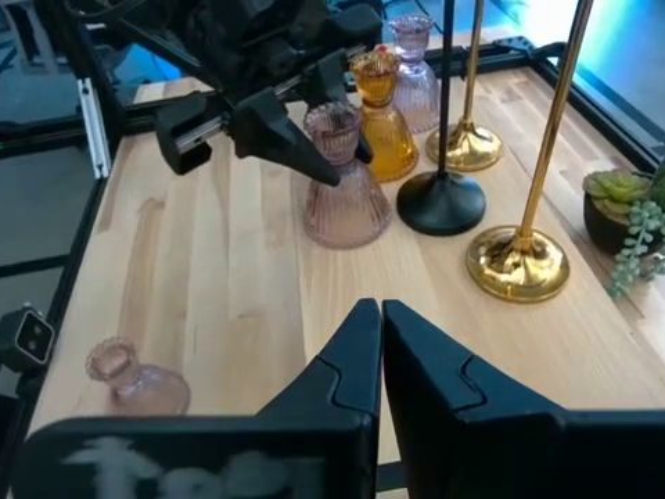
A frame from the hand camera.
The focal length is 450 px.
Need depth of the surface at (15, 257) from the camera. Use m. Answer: 1.833
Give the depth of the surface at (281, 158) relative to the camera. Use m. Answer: 0.313
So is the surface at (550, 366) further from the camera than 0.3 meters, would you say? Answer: No.
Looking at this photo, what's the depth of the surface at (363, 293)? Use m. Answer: 0.304
